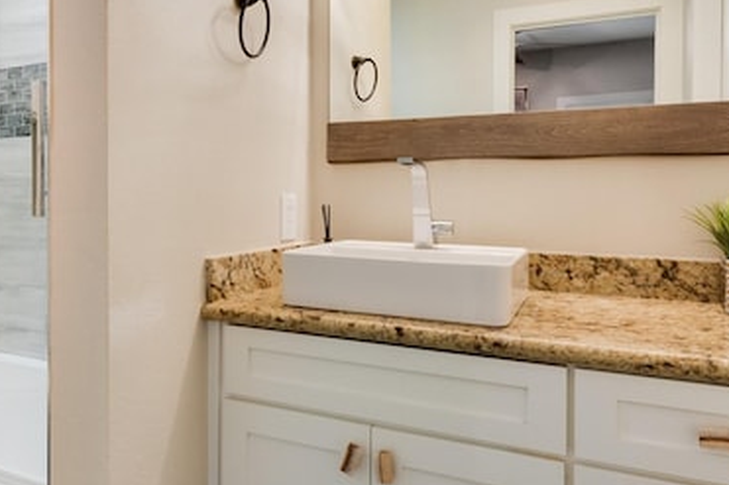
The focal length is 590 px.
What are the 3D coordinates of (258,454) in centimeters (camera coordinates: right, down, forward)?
(-24, 48, 136)

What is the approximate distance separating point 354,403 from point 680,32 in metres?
1.22

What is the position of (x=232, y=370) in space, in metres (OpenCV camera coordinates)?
(-0.31, 0.29, 1.38)

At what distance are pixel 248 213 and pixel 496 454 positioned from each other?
0.82m

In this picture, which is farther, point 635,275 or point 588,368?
point 635,275

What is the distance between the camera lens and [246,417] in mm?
1369

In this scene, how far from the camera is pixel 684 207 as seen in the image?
155cm

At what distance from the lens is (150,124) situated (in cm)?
118

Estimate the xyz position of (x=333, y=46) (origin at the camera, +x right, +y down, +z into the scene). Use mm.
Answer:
(-103, -626, 1834)

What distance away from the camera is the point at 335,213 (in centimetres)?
188

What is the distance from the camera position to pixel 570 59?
5.30 ft

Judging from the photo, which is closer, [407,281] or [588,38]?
[407,281]

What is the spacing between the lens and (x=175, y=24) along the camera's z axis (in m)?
1.23

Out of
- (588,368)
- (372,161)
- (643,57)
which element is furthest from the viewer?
(372,161)

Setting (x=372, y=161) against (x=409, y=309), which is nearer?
(x=409, y=309)

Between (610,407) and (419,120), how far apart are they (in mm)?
980

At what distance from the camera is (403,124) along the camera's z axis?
5.82 ft

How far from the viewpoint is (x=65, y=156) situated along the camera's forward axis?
3.68ft

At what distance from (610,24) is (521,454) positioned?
112cm

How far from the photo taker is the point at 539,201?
5.50 feet

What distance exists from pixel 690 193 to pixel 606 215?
0.65ft

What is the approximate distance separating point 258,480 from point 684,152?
129 centimetres

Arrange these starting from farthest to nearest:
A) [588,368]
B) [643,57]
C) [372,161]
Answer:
[372,161], [643,57], [588,368]
